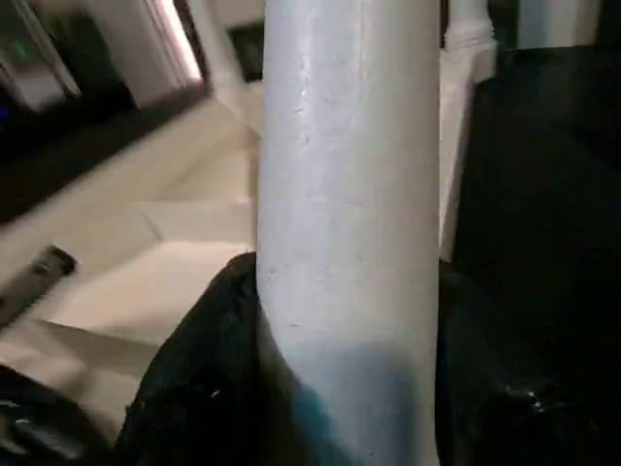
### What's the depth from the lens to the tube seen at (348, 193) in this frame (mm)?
About 71 mm.

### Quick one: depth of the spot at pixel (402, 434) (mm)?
About 73 mm.

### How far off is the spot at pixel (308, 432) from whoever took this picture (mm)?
About 72 mm.

